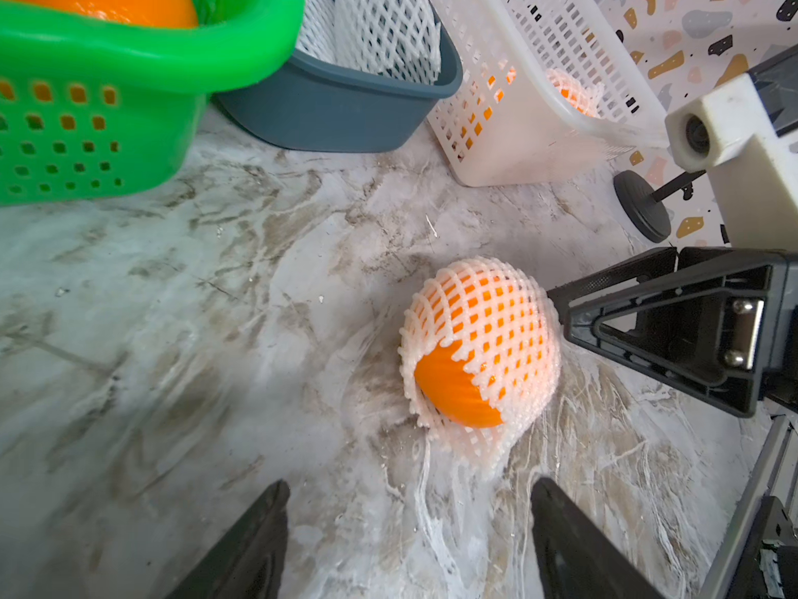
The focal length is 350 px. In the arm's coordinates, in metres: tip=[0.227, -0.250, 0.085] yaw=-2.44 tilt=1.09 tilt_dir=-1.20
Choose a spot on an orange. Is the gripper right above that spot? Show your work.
Orange: at (141, 3)
Spot straight below the gripper: (320, 505)
Error right in the image: about -0.103 m
Error up in the image: about 0.131 m
Image right, in the arm's axes = (cos(yaw), sin(yaw)) = (cos(-2.44), sin(-2.44)) = (-0.764, -0.645)
Image up, in the arm's axes = (-sin(yaw), cos(yaw)) = (0.645, -0.764)
Move = error right * image right + error up * image up = -0.103 * (-0.764, -0.645) + 0.131 * (0.645, -0.764) = (0.163, -0.034) m
Target = tip + move = (0.227, -0.250) + (0.163, -0.034) = (0.390, -0.284) m
Distance to move = sqrt(0.163^2 + (-0.034)^2) = 0.167 m
Lined up (within 0.02 m)? 0.167 >= 0.02, so no
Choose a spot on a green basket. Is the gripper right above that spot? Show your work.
Green basket: at (62, 102)
Spot straight below the gripper: (320, 505)
Error right in the image: about -0.107 m
Error up in the image: about 0.088 m
Image right, in the arm's axes = (cos(yaw), sin(yaw)) = (cos(-2.44), sin(-2.44)) = (-0.764, -0.645)
Image up, in the arm's axes = (-sin(yaw), cos(yaw)) = (0.645, -0.764)
Move = error right * image right + error up * image up = -0.107 * (-0.764, -0.645) + 0.088 * (0.645, -0.764) = (0.139, 0.002) m
Target = tip + move = (0.227, -0.250) + (0.139, 0.002) = (0.366, -0.248) m
Distance to move = sqrt(0.139^2 + 0.002^2) = 0.139 m
Lined up (within 0.02 m)? 0.139 >= 0.02, so no
